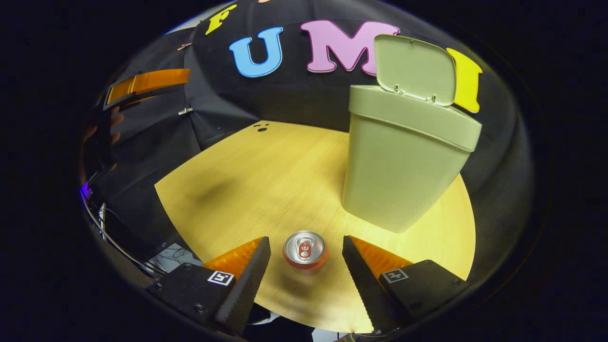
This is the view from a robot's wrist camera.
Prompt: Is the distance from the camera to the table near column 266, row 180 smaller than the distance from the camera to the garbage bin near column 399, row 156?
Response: Nope.

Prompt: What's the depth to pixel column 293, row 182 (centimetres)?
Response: 42.1 cm.

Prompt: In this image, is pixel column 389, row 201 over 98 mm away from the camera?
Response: Yep.

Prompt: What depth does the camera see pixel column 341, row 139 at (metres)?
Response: 0.611 m.

